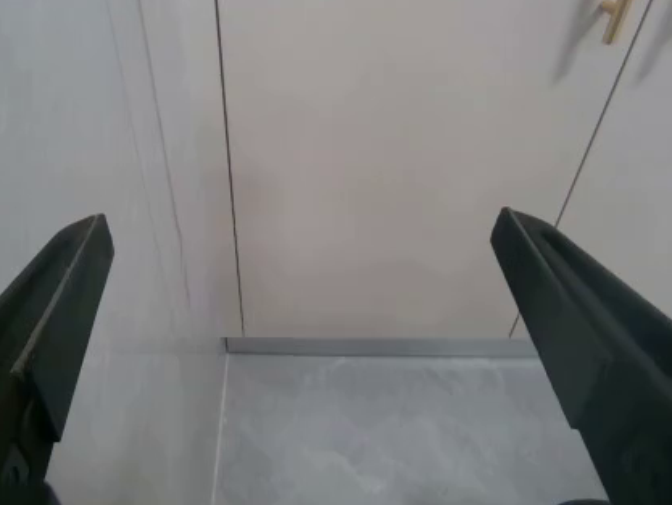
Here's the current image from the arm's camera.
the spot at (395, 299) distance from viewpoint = 76.4 cm
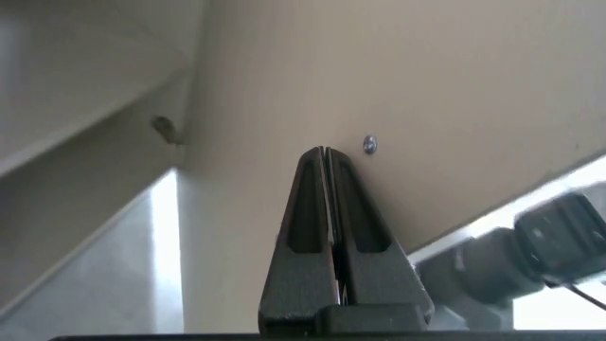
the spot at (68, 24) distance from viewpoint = 41.6 cm
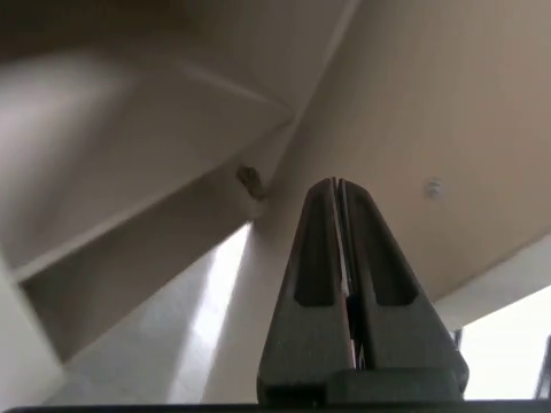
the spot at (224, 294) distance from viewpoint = 80.4 cm
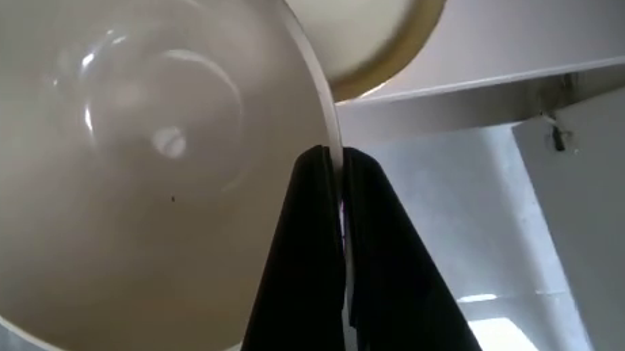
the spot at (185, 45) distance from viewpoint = 17.1 cm
